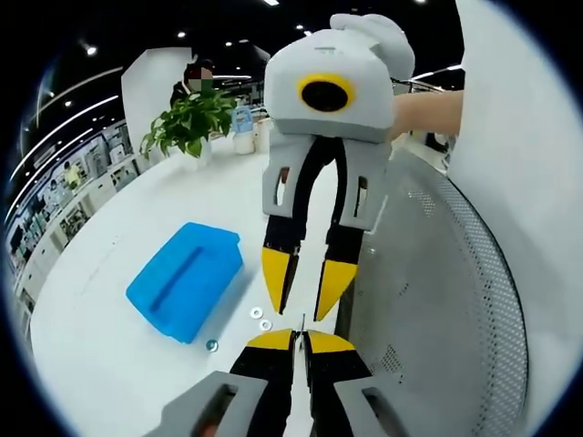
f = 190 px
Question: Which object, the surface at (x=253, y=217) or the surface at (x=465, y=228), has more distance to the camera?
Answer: surface at (x=253, y=217)

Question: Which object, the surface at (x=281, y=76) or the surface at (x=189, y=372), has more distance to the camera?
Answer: surface at (x=189, y=372)

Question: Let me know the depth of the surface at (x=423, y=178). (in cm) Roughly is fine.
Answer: 21

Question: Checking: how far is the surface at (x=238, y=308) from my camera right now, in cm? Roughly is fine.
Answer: 23

